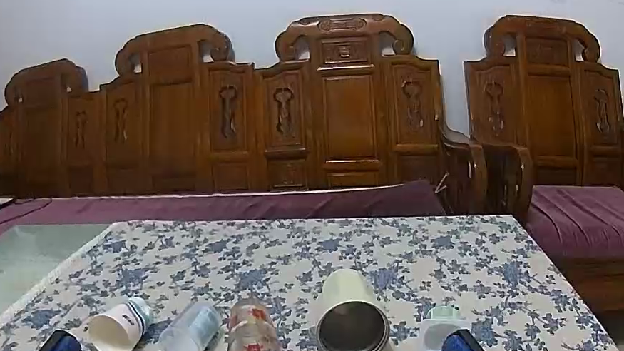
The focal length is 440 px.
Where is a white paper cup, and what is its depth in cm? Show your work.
Position in the image: (115, 329)
Endpoints: (110, 308), (133, 348)
Apparent size = sqrt((133 - 110)**2 + (348 - 308)**2) = 46 px
Actual size ~ 6.1 cm
Depth = focal length * actual size / apparent size = 440 * 6.1 / 46 = 58.3 cm
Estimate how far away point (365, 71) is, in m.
1.545
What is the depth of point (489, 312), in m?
0.575
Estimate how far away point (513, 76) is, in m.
1.403
